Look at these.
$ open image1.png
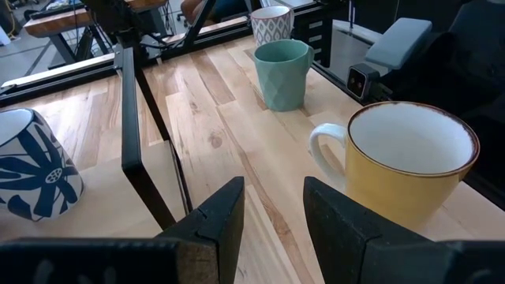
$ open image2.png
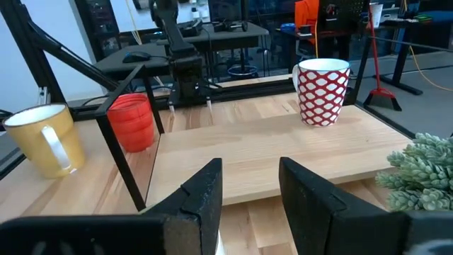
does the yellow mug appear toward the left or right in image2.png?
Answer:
left
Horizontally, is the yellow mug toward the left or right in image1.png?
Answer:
right
